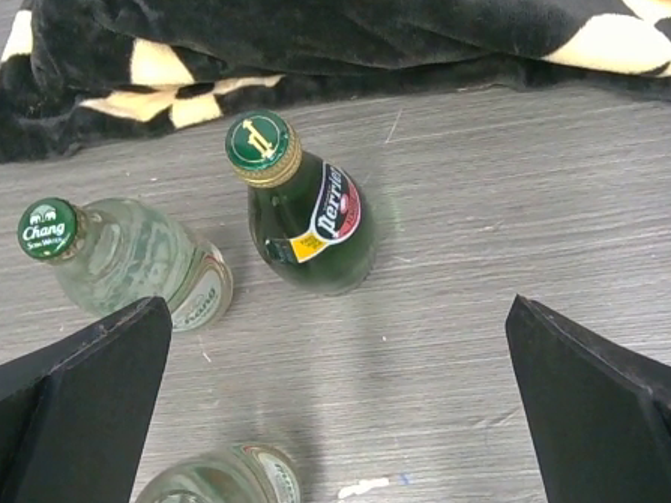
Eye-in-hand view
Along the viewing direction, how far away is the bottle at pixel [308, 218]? 26.8 centimeters.
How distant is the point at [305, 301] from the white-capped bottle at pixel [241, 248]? I don't see a white-capped bottle.
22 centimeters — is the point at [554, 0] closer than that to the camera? No.
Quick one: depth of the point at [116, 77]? 40.6 centimeters.
